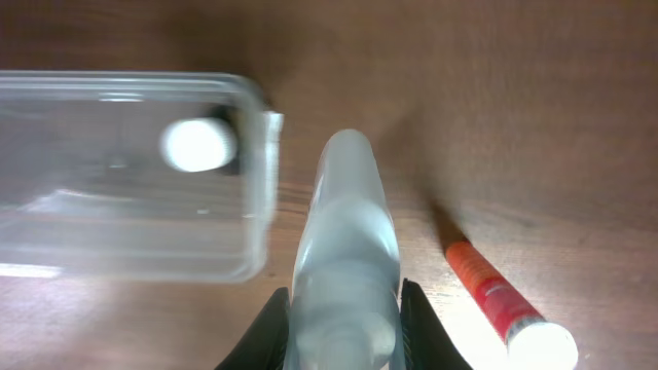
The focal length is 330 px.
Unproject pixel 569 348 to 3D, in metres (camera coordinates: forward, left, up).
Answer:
(0.175, -0.129, -0.088)

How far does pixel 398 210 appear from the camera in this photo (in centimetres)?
30.7

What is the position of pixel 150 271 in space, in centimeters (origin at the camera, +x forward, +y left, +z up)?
(33.4, 17.7, -8.9)

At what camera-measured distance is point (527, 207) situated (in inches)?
11.79

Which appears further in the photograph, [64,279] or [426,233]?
[64,279]

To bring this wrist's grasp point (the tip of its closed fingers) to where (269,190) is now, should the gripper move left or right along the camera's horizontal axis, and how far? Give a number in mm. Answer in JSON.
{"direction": "left", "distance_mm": 52}

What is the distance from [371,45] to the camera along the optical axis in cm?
28.0

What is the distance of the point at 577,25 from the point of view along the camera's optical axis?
268 mm

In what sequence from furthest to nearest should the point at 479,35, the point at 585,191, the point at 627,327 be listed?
the point at 627,327
the point at 585,191
the point at 479,35

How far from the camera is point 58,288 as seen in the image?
0.344 meters

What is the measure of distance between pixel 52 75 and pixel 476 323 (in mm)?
461

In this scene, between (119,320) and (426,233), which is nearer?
(426,233)

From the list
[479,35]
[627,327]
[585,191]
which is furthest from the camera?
[627,327]

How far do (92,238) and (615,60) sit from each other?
500 mm

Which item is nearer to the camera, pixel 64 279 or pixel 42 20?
pixel 42 20

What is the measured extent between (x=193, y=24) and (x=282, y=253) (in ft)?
0.721

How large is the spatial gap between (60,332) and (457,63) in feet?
1.574

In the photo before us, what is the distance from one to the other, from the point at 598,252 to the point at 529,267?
6.2 cm

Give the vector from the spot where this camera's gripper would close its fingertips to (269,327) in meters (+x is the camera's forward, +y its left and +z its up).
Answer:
(-0.026, 0.011, 0.005)

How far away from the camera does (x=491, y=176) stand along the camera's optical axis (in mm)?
296

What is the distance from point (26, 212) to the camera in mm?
328

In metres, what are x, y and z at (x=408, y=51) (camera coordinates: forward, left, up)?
(0.280, -0.069, 0.111)

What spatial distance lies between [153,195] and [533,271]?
36.6 cm

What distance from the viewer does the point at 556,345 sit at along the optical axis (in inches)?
6.93

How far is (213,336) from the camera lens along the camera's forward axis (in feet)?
1.131

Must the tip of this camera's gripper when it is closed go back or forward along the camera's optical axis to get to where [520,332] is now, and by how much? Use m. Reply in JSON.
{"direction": "forward", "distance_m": 0.087}

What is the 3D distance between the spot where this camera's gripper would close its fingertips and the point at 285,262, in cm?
23.6
